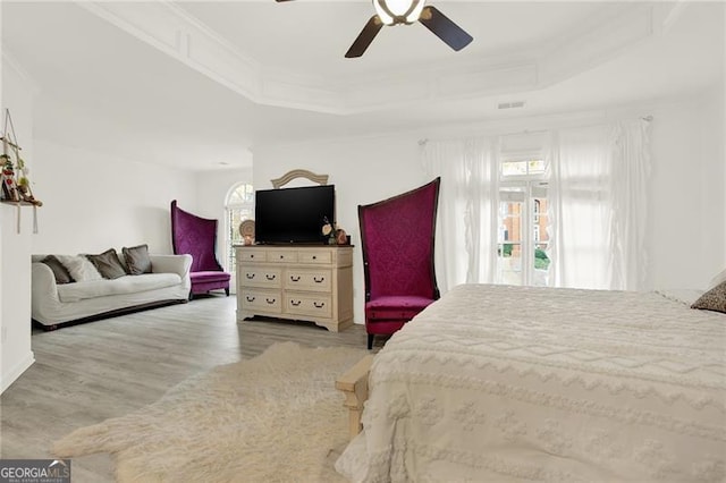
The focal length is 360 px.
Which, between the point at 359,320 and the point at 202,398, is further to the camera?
the point at 359,320

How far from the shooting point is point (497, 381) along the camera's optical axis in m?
1.14

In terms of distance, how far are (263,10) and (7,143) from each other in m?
2.02

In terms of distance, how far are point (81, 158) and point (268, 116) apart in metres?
3.61

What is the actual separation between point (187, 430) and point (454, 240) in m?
3.02

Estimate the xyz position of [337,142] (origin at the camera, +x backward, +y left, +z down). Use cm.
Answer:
(-456, 33, -127)

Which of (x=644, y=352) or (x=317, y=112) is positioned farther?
(x=317, y=112)

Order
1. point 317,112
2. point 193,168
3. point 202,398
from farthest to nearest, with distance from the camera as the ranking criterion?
point 193,168
point 317,112
point 202,398

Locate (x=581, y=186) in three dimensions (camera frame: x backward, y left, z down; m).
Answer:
(-3.56, -2.18, -0.55)

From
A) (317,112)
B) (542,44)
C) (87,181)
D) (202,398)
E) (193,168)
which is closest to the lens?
(202,398)

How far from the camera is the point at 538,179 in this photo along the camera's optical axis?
3.87 meters

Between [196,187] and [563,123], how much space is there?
6.49m

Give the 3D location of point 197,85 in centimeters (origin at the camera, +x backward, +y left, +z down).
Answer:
(-298, 138, -130)

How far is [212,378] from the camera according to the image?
270cm

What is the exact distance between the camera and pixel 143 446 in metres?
1.80

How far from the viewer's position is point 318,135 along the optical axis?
4465 mm

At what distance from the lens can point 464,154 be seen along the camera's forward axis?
12.9 feet

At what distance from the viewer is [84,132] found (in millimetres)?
4496

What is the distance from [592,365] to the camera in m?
1.10

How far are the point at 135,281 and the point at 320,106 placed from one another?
368 cm

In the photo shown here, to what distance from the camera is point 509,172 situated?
397cm

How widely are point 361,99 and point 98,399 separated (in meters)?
3.27

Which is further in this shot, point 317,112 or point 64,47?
point 317,112
